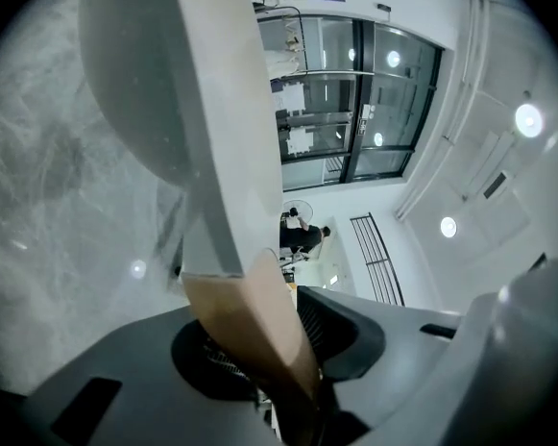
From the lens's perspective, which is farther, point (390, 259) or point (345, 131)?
point (390, 259)

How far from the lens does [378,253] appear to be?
3765mm

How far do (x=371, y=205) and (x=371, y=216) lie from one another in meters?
0.47

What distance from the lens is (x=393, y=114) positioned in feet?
7.11

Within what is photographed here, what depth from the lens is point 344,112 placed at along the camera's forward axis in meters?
2.17

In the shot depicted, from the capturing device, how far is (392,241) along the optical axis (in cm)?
385.8

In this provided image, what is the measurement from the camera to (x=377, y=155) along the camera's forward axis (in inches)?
120.33

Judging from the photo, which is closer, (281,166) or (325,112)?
(325,112)

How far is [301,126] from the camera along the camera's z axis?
2.38 m

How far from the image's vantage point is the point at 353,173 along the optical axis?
3.38 meters

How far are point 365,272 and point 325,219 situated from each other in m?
1.97

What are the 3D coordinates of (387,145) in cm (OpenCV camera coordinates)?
(264.5, -186.7, 280.9)

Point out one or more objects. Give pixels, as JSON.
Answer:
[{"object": "handle", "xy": [262, 333]}]

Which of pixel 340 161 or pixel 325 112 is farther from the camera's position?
pixel 340 161

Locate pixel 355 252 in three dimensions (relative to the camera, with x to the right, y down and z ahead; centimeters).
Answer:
(220.0, 84.4, 386.0)

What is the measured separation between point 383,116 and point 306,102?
1.72 meters

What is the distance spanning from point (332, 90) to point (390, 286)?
469.2 cm

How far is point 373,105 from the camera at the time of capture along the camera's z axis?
196.9 centimetres
